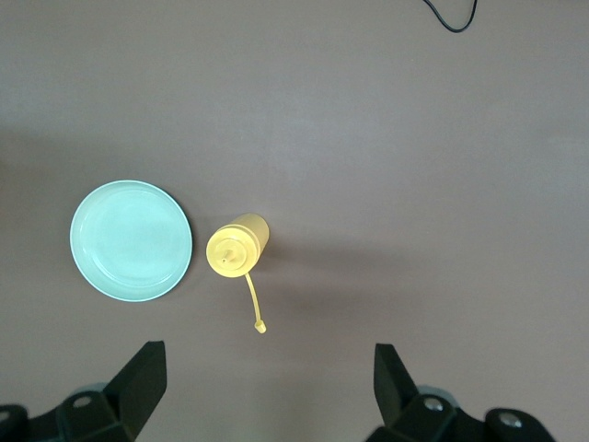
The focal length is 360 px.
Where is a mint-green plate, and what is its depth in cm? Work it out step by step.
Position in the image: (130, 234)
Opposite edges: (70, 241), (191, 241)
Size in pixels = 191 - 70 = 121 px
True size ≈ 19.6 cm
Distance from the camera = focal length · true size / size in pixels = 360 · 19.6 / 121 = 58.3 cm
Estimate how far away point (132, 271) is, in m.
0.593
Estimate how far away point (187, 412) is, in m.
0.629
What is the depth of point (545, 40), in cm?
55.1
